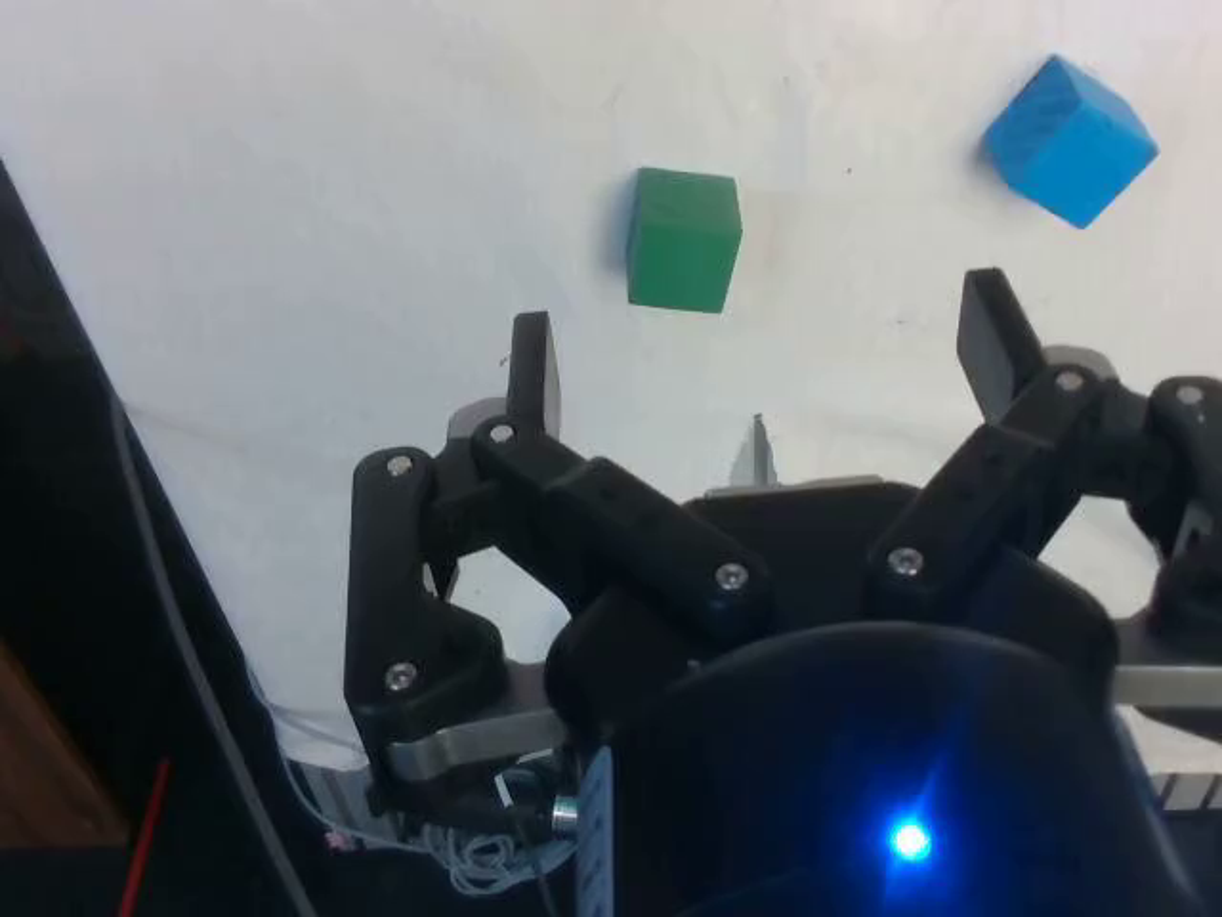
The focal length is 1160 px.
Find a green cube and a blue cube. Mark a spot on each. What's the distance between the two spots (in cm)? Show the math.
Green cube: at (686, 237), depth ~ 55.7 cm
Blue cube: at (1072, 136), depth ~ 52.2 cm
Difference across the image ~ 17.3 cm
Depth difference = 55.7 - 52.2 = 3.5 cm
Total distance = sqrt(difference across the image**2 + depth difference**2) = sqrt(17.3**2 + 3.5**2) = 17.7 cm
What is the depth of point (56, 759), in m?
1.029
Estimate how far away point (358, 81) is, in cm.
55.5
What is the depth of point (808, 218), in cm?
60.8
